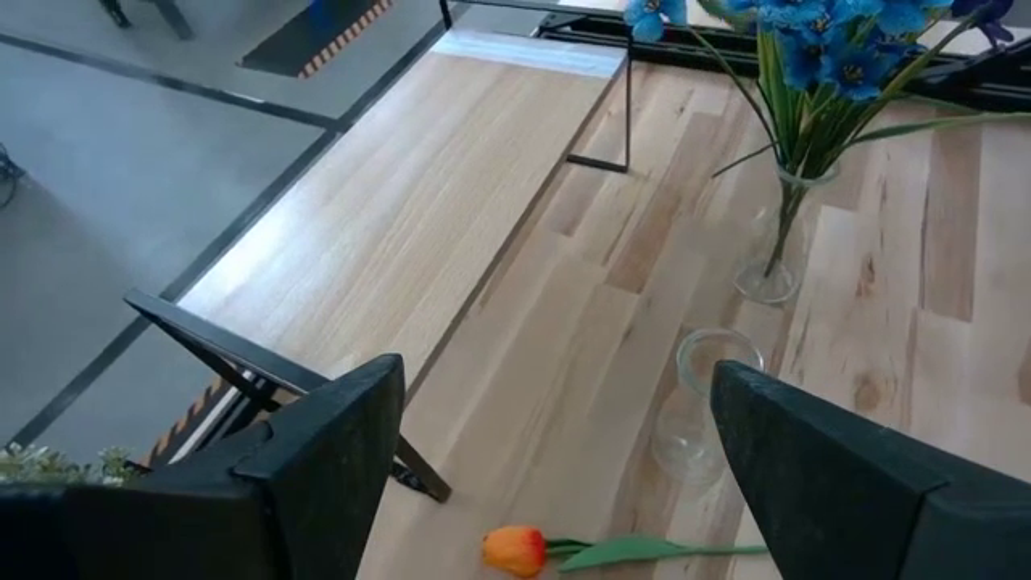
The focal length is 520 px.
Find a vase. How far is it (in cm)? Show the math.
Location: (770, 263)
Opposite edges: (755, 218), (811, 237)
Apparent size = √((811 - 755)² + (237 - 218)²) = 59 px
Actual size ≈ 5.6 cm
Distance = focal length · actual size / apparent size = 520 · 5.6 / 59 = 49.4 cm
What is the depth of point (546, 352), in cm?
47.5
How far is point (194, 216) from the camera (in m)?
1.98
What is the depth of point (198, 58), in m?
2.71
